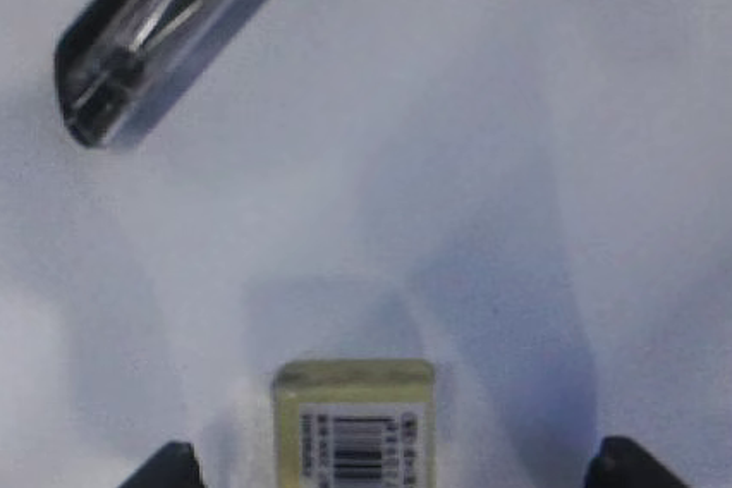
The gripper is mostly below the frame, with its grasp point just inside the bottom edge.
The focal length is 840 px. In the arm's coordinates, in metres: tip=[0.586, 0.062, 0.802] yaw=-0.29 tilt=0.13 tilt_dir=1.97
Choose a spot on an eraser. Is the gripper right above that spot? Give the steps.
Eraser: at (356, 480)
Going straight down, the gripper lands at: (391, 463)
Gap right in the image ≈ -0.003 m
Gap up in the image ≈ 0.001 m
Image right, in the arm's axes = (cos(yaw), sin(yaw)) = (cos(-0.29), sin(-0.29)) = (0.958, -0.286)
Image up, in the arm's axes = (-sin(yaw), cos(yaw)) = (0.286, 0.958)
Move = gap right × image right + gap up × image up = -0.003 × (0.958, -0.286) + 0.001 × (0.286, 0.958) = (-0.003, 0.002) m
Target = tip + move = (0.586, 0.062) + (-0.003, 0.002) = (0.583, 0.064) m
Distance to move = √((-0.003)² + 0.002²) = 0.004 m
Lined up (within 0.02 m)? 0.004 < 0.02, so yes
